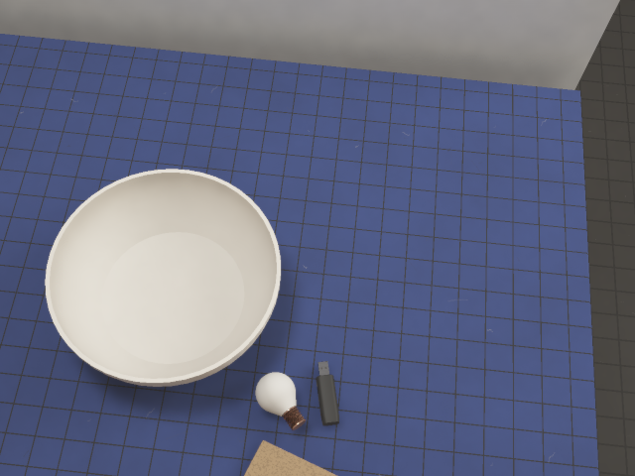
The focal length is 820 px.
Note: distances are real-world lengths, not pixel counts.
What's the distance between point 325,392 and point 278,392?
43 mm.
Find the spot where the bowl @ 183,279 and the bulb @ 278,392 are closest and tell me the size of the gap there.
26 mm.
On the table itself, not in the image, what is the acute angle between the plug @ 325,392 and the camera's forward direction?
10 deg.
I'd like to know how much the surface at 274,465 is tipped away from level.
9 deg.
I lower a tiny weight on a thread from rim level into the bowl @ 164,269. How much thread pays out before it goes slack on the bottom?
54 mm.
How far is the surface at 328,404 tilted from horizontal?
0 deg.
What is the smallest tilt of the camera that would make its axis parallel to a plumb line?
26 deg.
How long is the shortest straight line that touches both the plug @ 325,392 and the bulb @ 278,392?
14 mm.
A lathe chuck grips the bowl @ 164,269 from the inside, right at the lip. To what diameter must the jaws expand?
177 mm.
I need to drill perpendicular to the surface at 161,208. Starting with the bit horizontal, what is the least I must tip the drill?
37 deg.
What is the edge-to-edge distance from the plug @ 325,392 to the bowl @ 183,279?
56 mm.
